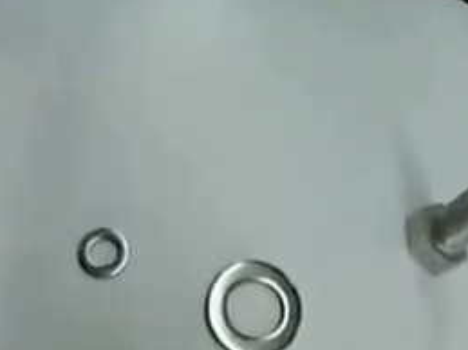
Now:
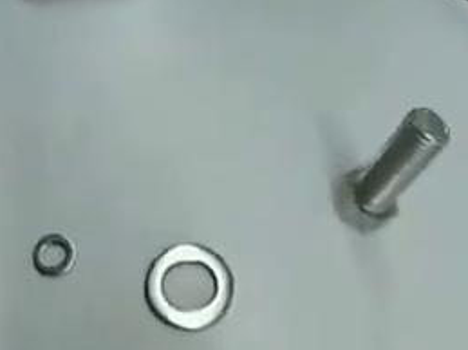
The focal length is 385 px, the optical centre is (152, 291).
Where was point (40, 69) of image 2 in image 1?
[101, 41]
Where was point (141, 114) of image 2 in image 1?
[213, 107]
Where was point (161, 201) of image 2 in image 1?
[230, 207]
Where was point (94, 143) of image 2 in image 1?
[159, 130]
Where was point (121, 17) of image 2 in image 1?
[194, 1]
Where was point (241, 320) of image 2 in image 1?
out of view
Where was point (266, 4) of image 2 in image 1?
[343, 14]
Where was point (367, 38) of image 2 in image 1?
[439, 67]
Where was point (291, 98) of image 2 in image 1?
[369, 116]
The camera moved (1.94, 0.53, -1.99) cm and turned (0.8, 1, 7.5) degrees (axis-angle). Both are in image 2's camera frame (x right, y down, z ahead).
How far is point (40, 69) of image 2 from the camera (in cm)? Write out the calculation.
Same point in image 1: (101, 41)
Lens distortion: too large to triangulate
Depth by eye ≈ 19.6 cm
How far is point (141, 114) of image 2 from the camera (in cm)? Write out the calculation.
Same point in image 1: (213, 107)
Lens distortion: too large to triangulate
Depth by eye ≈ 18.2 cm
